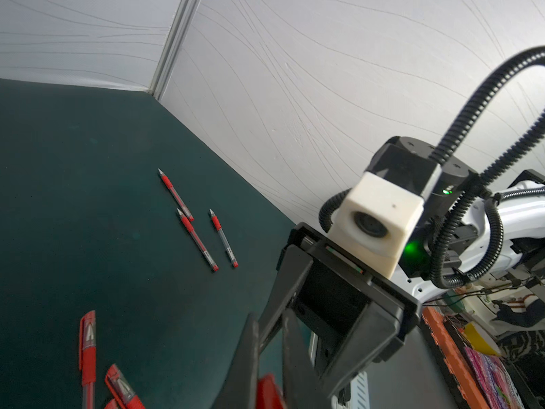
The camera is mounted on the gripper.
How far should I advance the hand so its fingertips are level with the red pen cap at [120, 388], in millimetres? 57 millimetres forward.
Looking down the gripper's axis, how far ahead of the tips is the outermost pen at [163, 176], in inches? Close to 14.9 inches.
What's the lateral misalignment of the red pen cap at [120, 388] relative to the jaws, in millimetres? 143 millimetres left, approximately.
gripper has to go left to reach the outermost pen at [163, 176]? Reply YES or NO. YES
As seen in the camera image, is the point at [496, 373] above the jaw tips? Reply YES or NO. NO.
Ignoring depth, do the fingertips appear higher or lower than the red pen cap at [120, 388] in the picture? In the picture, the fingertips appear higher than the red pen cap at [120, 388].
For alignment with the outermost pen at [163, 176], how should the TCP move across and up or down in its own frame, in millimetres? You'd move 216 millimetres left and 89 millimetres down.
